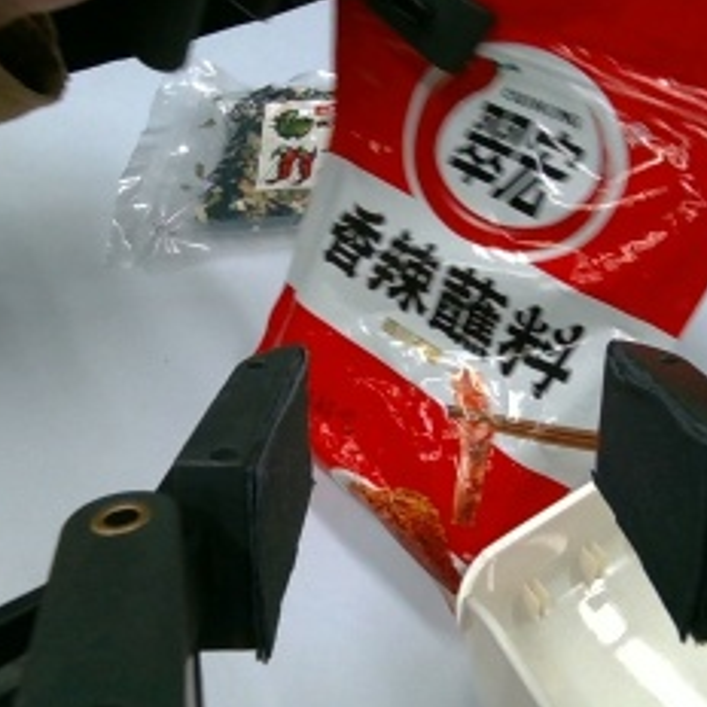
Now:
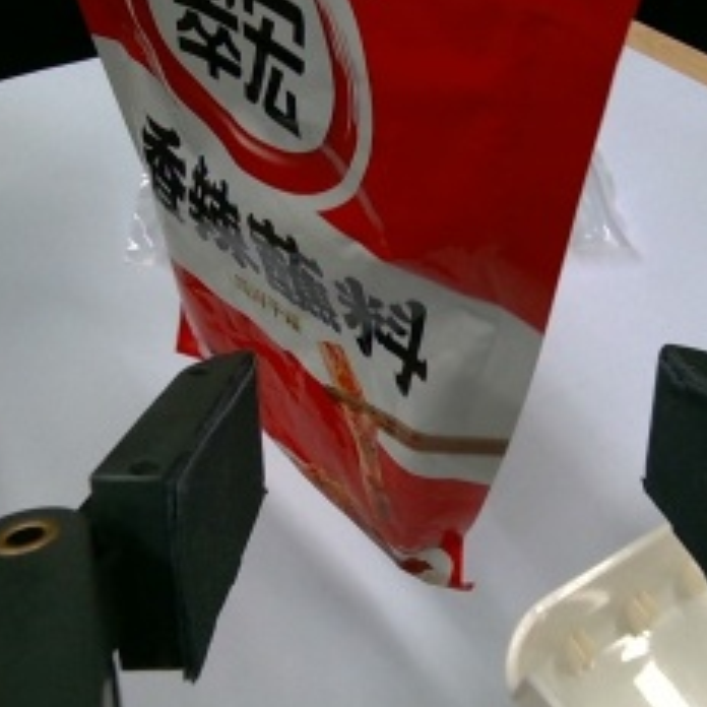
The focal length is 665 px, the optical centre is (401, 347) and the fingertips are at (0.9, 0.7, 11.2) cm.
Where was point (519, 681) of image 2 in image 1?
[464, 609]
